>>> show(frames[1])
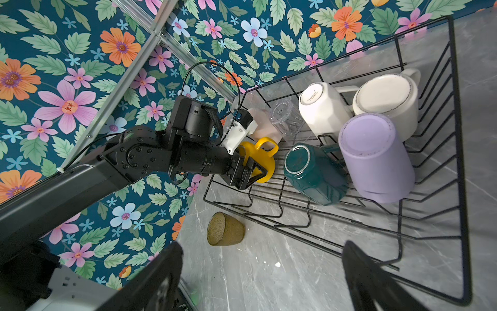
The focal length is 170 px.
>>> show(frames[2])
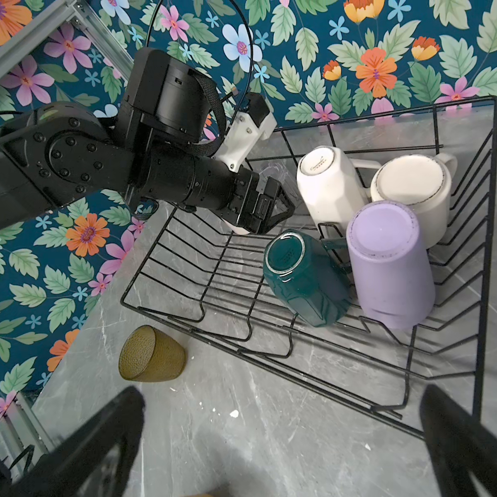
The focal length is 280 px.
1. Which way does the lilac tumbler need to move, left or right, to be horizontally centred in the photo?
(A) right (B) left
(B)
